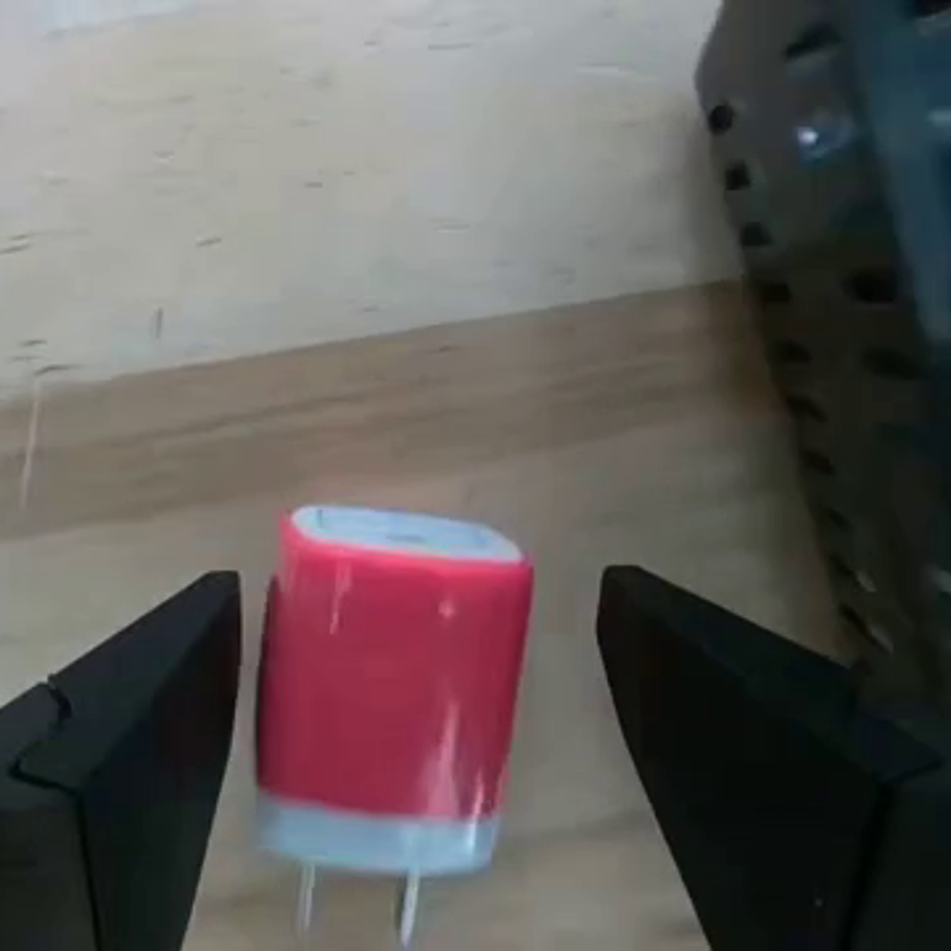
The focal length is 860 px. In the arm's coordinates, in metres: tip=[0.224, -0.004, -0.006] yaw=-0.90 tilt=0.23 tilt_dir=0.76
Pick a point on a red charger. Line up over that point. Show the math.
Red charger: pixel (397, 611)
Going straight down, the gripper lands at: (441, 619)
Gap right in the image ≈ -0.006 m
Gap up in the image ≈ 0.007 m
Image right, in the arm's axes = (cos(yaw), sin(yaw)) = (cos(-0.90), sin(-0.90)) = (0.622, -0.783)
Image up, in the arm's axes = (-sin(yaw), cos(yaw)) = (0.783, 0.622)
Move = gap right × image right + gap up × image up = -0.006 × (0.622, -0.783) + 0.007 × (0.783, 0.622) = (0.002, 0.009) m
Goal = tip + move = (0.224, -0.004) + (0.002, 0.009) = (0.226, 0.005) m
Distance to move = √(0.002² + 0.009²) = 0.009 m
Lined up already (within 0.02 m)? 0.009 < 0.02, so yes
